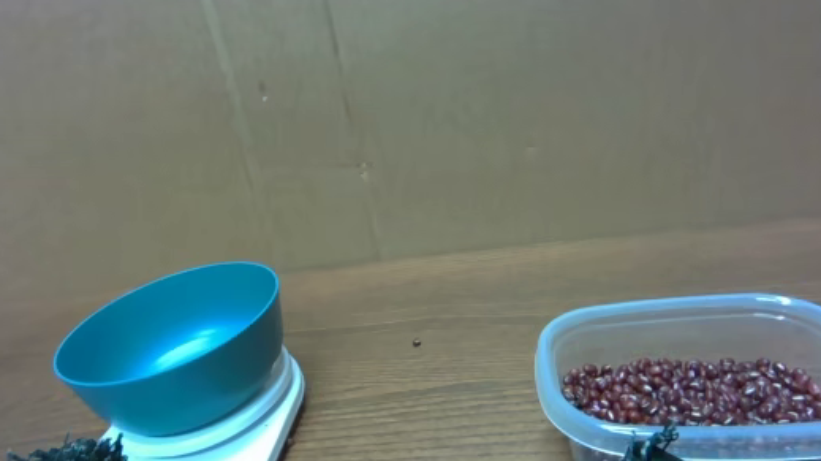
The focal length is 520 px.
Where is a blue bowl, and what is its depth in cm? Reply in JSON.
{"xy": [171, 322], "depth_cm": 45.1}
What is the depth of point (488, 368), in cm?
41.3
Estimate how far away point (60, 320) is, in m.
0.702
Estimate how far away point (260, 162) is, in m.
0.634
